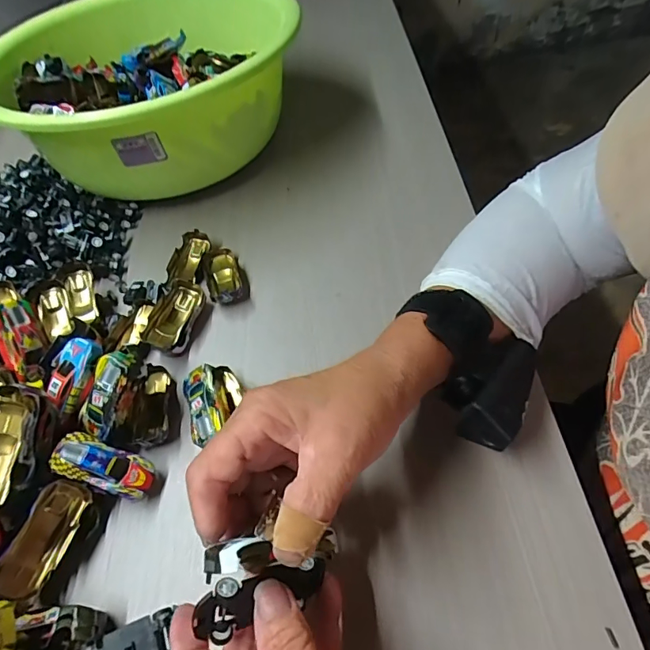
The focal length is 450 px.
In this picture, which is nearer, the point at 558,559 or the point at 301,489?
the point at 301,489

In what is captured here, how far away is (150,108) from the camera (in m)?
0.35

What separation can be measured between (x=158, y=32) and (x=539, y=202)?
0.54m

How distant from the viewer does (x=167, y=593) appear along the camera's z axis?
0.878 ft

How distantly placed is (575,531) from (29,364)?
0.36m

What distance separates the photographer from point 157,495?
305 mm

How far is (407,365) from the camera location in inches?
9.38

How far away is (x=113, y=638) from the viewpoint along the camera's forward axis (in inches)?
9.73

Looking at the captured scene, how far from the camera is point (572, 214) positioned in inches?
11.50

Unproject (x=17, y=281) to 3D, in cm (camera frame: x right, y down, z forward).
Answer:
(-27.4, -3.9, 39.8)

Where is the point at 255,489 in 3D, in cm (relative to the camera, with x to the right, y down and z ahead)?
(-3.6, 8.5, 23.5)

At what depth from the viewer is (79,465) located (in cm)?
28.1

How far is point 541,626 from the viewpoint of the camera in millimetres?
238

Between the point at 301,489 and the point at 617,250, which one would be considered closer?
the point at 301,489

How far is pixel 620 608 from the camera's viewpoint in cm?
23.4

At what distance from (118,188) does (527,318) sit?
0.39 metres

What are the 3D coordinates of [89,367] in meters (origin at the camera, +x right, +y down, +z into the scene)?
(-0.161, 0.029, 0.307)

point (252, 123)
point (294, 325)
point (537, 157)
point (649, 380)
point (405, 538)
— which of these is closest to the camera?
point (649, 380)

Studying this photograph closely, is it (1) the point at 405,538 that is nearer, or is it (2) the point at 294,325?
(1) the point at 405,538

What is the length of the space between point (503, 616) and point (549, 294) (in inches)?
7.51

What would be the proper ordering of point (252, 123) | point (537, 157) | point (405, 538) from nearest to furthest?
point (405, 538) < point (252, 123) < point (537, 157)

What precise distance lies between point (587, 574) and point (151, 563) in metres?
0.25

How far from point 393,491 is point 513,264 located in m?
0.16
